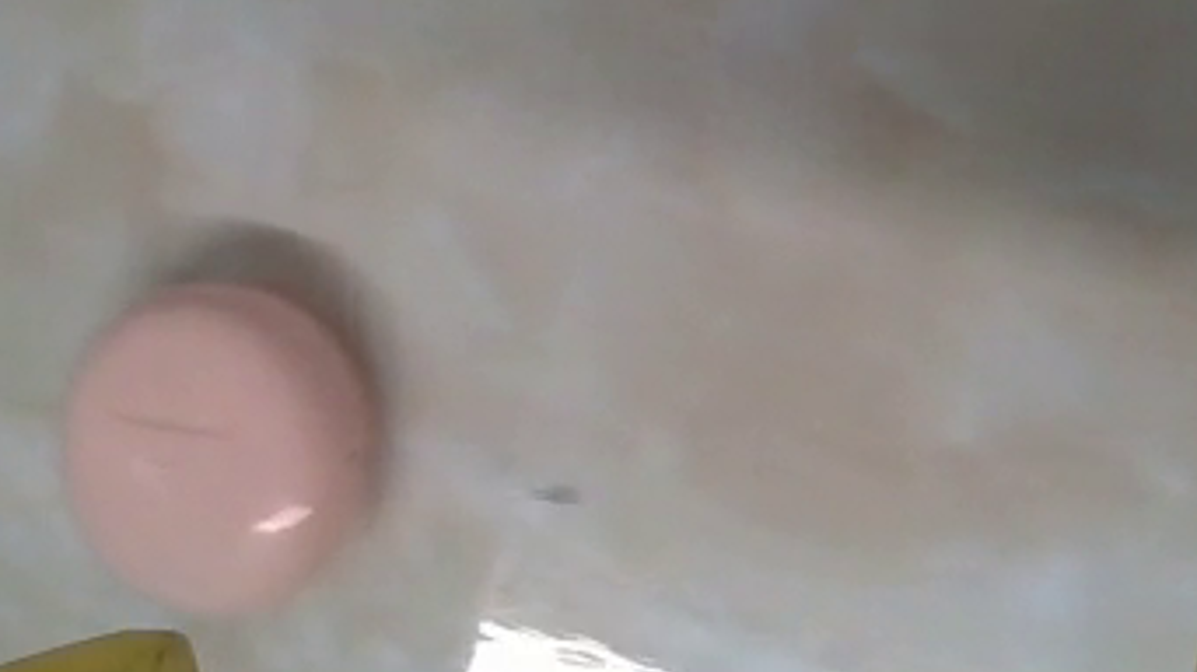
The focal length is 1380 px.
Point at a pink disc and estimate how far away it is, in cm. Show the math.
Position in the image: (218, 407)
Edge pixels: (113, 564), (319, 326)
Size in the image = sqrt((319 - 113)^2 + (564 - 326)^2) = 315 px
Physical size ≈ 4.7 cm
Depth = focal length * physical size / size in the image = 1380 * 4.7 / 315 = 20.6 cm
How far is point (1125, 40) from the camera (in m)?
0.179
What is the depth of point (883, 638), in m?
0.188
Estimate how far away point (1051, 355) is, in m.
0.182
